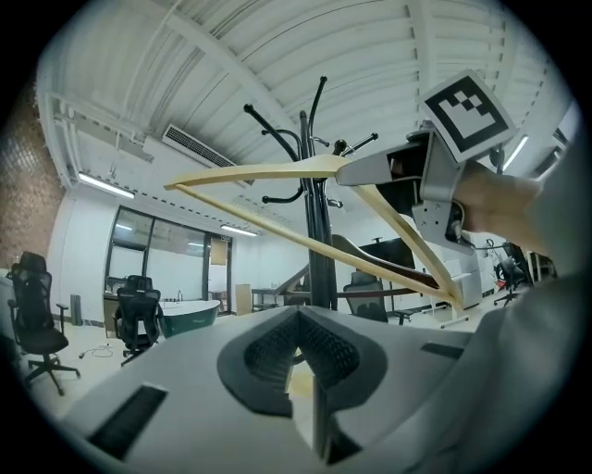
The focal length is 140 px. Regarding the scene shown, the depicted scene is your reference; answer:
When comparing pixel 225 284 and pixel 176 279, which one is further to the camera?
pixel 225 284

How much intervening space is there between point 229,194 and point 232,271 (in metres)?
4.646

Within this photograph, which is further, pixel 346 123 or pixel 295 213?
pixel 295 213

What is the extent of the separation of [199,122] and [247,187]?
72.19 inches

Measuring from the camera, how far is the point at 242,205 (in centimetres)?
489.3

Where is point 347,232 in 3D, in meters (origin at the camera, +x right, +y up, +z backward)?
(1.982, -0.046, -5.612)

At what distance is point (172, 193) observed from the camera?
3870 mm

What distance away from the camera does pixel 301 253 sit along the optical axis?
6.466 meters

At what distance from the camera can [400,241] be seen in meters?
3.496

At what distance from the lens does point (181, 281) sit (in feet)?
15.518

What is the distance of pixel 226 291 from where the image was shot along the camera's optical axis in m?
6.465

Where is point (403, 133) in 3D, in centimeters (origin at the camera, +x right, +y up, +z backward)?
(238.6, 223.9, -237.4)

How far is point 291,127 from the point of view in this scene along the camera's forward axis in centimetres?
218.1

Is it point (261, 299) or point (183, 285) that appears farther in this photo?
point (261, 299)

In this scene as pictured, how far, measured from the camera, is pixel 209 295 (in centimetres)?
564.0

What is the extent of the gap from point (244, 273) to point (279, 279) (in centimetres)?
200.4

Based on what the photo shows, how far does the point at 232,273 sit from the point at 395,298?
285.86 inches
